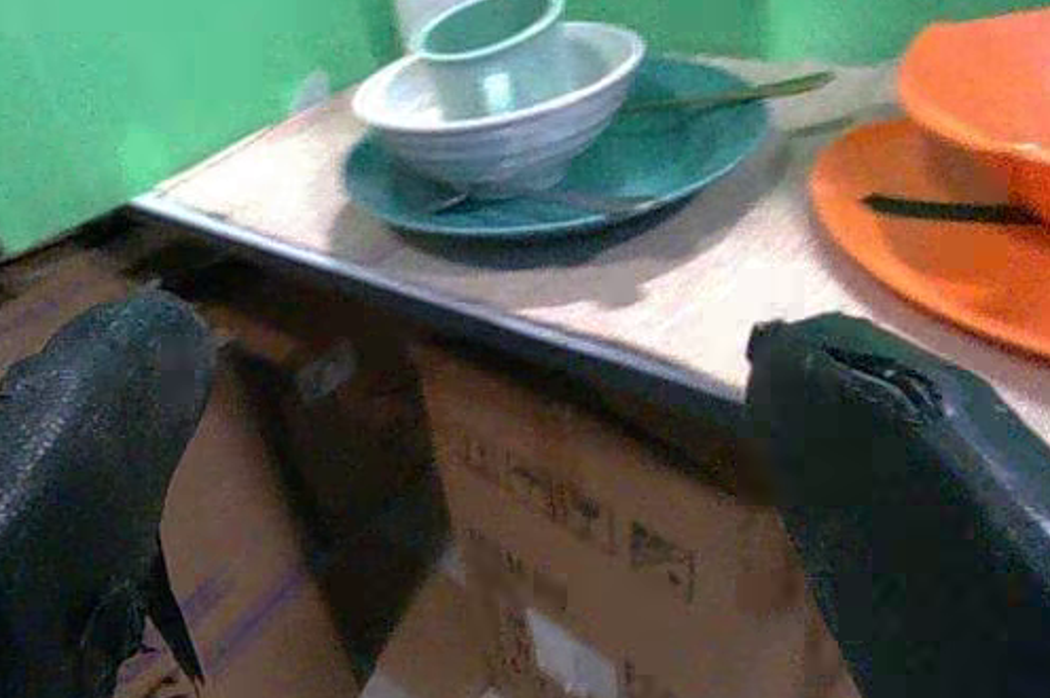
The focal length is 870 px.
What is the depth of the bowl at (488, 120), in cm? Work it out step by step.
Actual size ≈ 12.2 cm
Endpoints: (381, 143), (627, 91)
Size in the image = √((627 − 381)² + (143 − 91)²) = 251 px
Depth = focal length × actual size ÷ size in the image = 870 × 12.2 ÷ 251 = 42.3 cm
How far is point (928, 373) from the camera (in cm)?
7.6
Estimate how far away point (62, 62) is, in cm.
54.5
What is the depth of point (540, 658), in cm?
79.0
